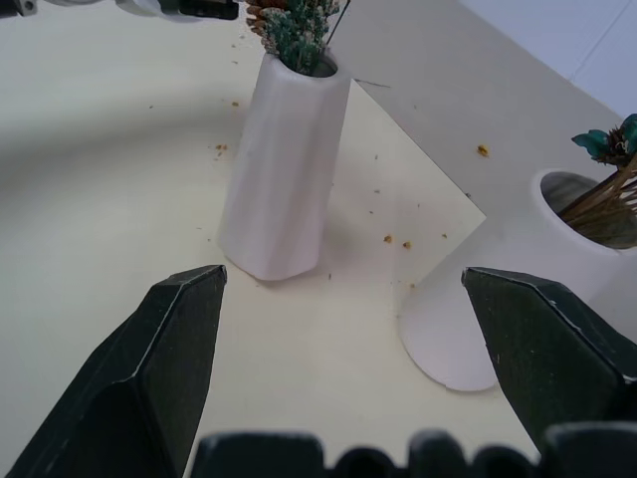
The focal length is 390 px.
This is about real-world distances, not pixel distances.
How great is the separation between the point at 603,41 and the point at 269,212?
0.609 meters

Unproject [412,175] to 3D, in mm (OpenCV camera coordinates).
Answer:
(99, -62, 393)

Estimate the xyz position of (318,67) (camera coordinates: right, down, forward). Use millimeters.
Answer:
(3, -85, 195)

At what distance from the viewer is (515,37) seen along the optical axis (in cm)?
65.4

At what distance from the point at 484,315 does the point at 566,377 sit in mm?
29

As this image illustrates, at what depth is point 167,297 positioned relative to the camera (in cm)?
7.4

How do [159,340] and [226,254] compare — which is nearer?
[159,340]

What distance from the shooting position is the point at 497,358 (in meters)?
0.089

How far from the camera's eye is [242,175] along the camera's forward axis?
22.4cm

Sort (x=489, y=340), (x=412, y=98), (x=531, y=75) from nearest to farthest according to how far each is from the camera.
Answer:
(x=489, y=340)
(x=412, y=98)
(x=531, y=75)

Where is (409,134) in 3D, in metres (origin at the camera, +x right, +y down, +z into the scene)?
(0.107, -0.115, 0.438)

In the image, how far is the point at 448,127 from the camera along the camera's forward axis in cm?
46.8

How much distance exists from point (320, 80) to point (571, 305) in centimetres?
15.0

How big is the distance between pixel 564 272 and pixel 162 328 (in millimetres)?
178

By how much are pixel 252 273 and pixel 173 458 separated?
20.3 cm

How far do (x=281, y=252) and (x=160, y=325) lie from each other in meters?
0.184

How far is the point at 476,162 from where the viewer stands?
1.432ft

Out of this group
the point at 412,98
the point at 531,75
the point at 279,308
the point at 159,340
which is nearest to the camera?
the point at 159,340

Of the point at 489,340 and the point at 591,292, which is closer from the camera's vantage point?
the point at 489,340

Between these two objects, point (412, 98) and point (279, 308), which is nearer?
point (279, 308)

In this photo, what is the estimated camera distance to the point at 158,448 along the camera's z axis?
0.063 m

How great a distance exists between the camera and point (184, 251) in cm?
27.3

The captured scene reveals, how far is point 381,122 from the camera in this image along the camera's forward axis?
0.438 metres
